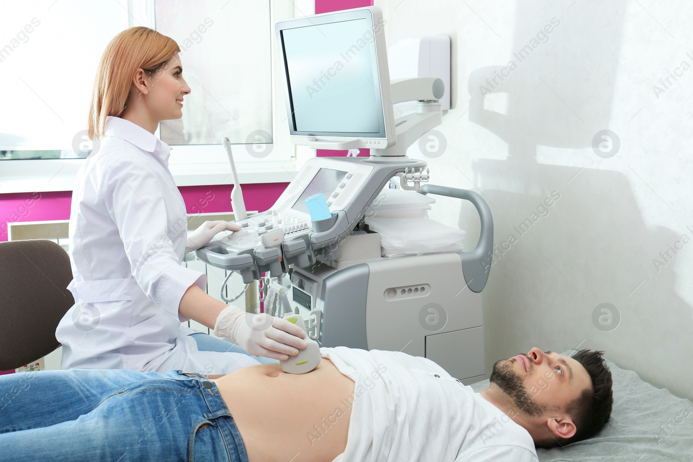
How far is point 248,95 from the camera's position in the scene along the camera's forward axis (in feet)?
9.34

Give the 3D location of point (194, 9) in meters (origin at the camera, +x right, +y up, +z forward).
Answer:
(-0.80, 1.16, 2.67)

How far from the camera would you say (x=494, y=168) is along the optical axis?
1942 millimetres

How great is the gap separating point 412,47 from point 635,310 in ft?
4.23

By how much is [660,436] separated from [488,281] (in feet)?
3.02

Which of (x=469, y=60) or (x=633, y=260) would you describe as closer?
(x=633, y=260)

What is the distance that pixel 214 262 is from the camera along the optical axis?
138cm

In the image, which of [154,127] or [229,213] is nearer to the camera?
[154,127]

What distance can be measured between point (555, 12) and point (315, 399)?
1.38 metres

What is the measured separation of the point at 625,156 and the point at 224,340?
1257mm

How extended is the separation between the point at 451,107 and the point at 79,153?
6.03 feet

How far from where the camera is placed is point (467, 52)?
2018 millimetres

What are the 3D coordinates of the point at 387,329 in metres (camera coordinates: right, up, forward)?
(0.12, -0.30, 1.53)

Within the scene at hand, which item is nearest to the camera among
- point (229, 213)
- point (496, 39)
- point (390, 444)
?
point (390, 444)

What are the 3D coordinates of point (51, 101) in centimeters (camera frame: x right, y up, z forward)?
(-143, 63, 247)

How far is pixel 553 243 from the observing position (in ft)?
5.54

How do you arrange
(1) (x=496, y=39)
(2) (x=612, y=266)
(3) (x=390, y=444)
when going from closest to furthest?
(3) (x=390, y=444) < (2) (x=612, y=266) < (1) (x=496, y=39)

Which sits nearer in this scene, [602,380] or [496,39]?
[602,380]

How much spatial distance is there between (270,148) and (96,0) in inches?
43.8

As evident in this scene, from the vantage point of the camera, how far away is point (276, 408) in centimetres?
105

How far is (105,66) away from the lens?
50.2 inches

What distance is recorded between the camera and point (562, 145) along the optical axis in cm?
162

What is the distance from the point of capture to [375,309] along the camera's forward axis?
1.51m
